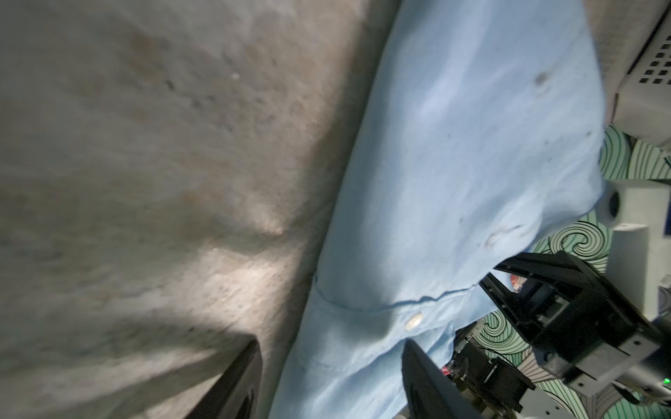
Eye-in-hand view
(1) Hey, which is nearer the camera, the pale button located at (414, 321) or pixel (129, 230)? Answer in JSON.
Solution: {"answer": "pixel (129, 230)"}
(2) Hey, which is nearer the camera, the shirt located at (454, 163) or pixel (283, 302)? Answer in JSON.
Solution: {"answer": "shirt located at (454, 163)"}
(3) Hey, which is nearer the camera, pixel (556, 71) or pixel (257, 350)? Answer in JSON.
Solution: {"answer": "pixel (556, 71)"}
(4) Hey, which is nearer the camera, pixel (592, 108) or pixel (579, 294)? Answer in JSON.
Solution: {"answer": "pixel (592, 108)"}
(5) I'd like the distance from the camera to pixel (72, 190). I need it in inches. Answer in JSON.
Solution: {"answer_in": 1.6}
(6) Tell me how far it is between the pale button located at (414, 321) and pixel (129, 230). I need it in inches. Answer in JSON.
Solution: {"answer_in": 4.3}
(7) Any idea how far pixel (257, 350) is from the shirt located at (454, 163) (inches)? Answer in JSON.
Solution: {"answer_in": 3.5}
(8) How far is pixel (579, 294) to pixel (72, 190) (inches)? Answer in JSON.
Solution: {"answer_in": 10.5}
